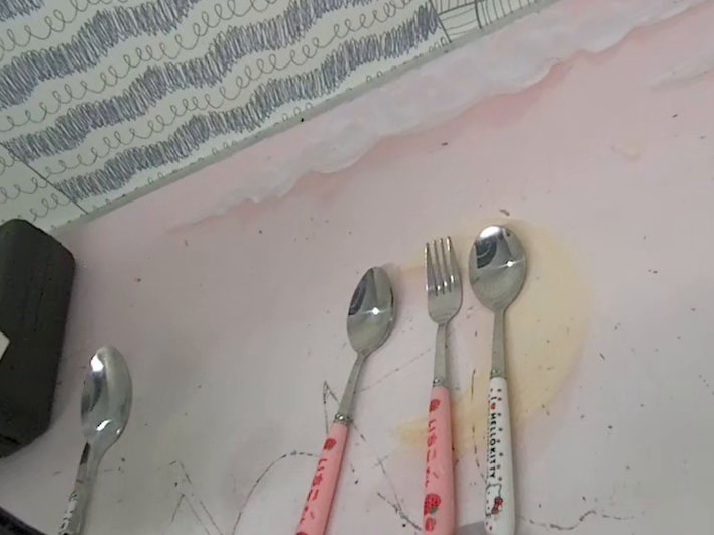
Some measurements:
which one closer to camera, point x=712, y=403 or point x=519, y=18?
point x=712, y=403

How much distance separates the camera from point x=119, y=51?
roughly 62.6 cm

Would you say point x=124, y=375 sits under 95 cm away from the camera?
yes

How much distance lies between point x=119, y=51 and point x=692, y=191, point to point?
roughly 48.6 cm

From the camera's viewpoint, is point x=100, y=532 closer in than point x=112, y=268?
yes

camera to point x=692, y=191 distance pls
roughly 36.6 cm

